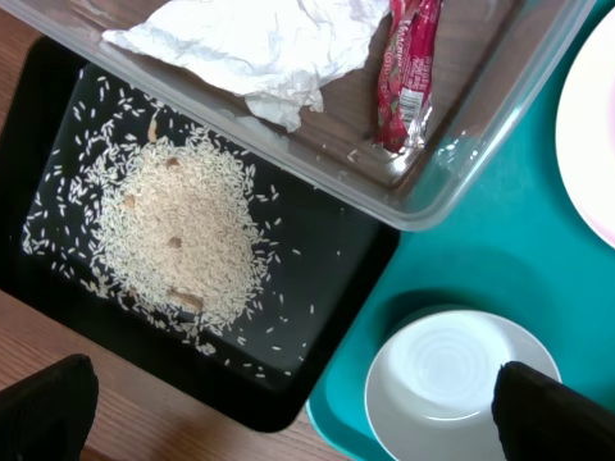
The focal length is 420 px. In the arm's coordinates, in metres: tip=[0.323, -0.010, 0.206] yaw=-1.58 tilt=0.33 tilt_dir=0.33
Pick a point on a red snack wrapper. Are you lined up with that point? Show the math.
Red snack wrapper: pixel (405, 76)
Spot straight below the gripper: (332, 232)
Error right in the picture ≈ 0.042 m
Error up in the picture ≈ 0.099 m
Picture right, in the arm's axes = (cos(yaw), sin(yaw)) = (cos(-1.58), sin(-1.58)) = (-0.009, -1.000)
Picture up, in the arm's axes = (-sin(yaw), cos(yaw)) = (1.000, -0.009)
Move = error right * picture right + error up * picture up = 0.042 * (-0.009, -1.000) + 0.099 * (1.000, -0.009) = (0.099, -0.043) m
New position = tip + move = (0.323, -0.010) + (0.099, -0.043) = (0.422, -0.053) m
Length of the move = sqrt(0.099^2 + (-0.043)^2) = 0.108 m
Lined up (within 0.02 m)? 0.108 >= 0.02, so no
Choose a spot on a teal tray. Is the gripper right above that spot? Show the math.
Teal tray: pixel (514, 260)
Spot straight below the gripper: (332, 232)
Error right in the picture ≈ 0.128 m
Error up in the picture ≈ -0.016 m
Picture right, in the arm's axes = (cos(yaw), sin(yaw)) = (cos(-1.58), sin(-1.58)) = (-0.009, -1.000)
Picture up, in the arm's axes = (-sin(yaw), cos(yaw)) = (1.000, -0.009)
Move = error right * picture right + error up * picture up = 0.128 * (-0.009, -1.000) + (-0.016) * (1.000, -0.009) = (-0.017, -0.128) m
New position = tip + move = (0.323, -0.010) + (-0.017, -0.128) = (0.306, -0.138) m
Length of the move = sqrt((-0.017)^2 + (-0.128)^2) = 0.129 m
Lined up (within 0.02 m)? 0.129 >= 0.02, so no
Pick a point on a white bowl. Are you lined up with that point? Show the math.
White bowl: pixel (440, 360)
Spot straight below the gripper: (332, 232)
Error right in the picture ≈ 0.082 m
Error up in the picture ≈ -0.092 m
Picture right, in the arm's axes = (cos(yaw), sin(yaw)) = (cos(-1.58), sin(-1.58)) = (-0.009, -1.000)
Picture up, in the arm's axes = (-sin(yaw), cos(yaw)) = (1.000, -0.009)
Move = error right * picture right + error up * picture up = 0.082 * (-0.009, -1.000) + (-0.092) * (1.000, -0.009) = (-0.093, -0.081) m
New position = tip + move = (0.323, -0.010) + (-0.093, -0.081) = (0.230, -0.091) m
Length of the move = sqrt((-0.093)^2 + (-0.081)^2) = 0.123 m
Lined up (within 0.02 m)? 0.123 >= 0.02, so no
